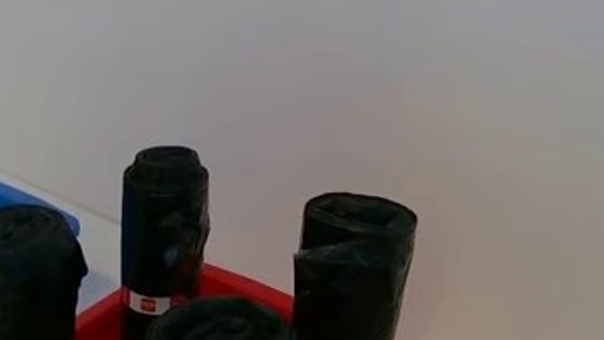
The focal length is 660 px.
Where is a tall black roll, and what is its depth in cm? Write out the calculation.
Location: (164, 183)
Edge pixels: (122, 285), (198, 287)
Size in pixels = √((198 - 122)² + (287 - 285)²) = 76 px
Actual size ≈ 3.6 cm
Depth = focal length × actual size / size in pixels = 660 × 3.6 / 76 = 31.3 cm
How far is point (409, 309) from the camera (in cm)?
44.7
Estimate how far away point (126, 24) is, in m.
0.497
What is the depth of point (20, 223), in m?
0.230
